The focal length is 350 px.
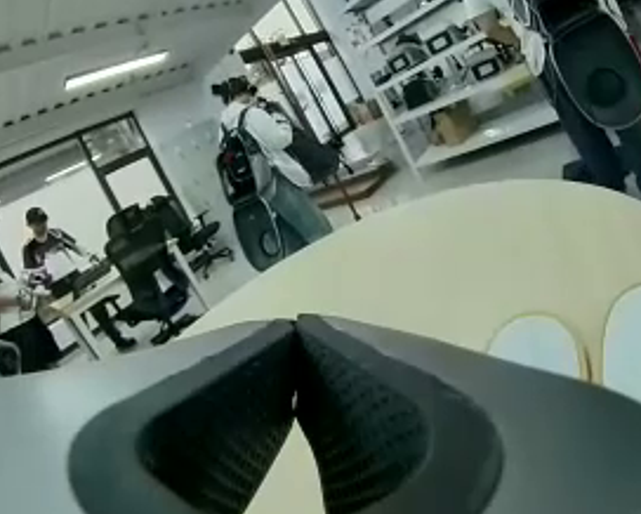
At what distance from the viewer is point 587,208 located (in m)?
0.499

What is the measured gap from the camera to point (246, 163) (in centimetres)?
234.0

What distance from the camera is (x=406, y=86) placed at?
3.270m

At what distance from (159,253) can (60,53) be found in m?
2.114

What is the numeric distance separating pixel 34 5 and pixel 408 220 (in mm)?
3103

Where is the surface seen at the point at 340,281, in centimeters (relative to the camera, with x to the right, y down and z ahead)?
(4.1, 5.1, 75.7)

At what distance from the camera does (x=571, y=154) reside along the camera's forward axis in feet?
7.168

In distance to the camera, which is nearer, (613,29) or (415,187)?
(613,29)

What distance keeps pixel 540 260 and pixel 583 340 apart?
6.55 inches

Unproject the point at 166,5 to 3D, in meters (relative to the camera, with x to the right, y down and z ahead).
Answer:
(-1.671, -2.581, 2.932)

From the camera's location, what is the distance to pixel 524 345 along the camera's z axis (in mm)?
387

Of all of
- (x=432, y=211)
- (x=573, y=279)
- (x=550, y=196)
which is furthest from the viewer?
(x=432, y=211)

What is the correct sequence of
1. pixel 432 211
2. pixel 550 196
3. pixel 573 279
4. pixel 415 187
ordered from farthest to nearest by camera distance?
pixel 415 187, pixel 432 211, pixel 550 196, pixel 573 279

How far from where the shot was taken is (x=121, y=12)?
259.5cm

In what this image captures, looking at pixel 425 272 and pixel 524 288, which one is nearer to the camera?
pixel 524 288

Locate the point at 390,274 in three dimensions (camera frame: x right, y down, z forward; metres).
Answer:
(0.129, 0.035, 0.683)

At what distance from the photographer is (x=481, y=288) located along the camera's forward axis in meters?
0.508

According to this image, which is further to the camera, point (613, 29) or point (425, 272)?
point (613, 29)

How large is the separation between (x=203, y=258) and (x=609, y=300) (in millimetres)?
4829

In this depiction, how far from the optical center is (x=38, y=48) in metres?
2.266

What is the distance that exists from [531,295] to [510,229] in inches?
6.95

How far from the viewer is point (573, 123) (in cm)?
143.3

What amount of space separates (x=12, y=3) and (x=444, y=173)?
4.007 metres
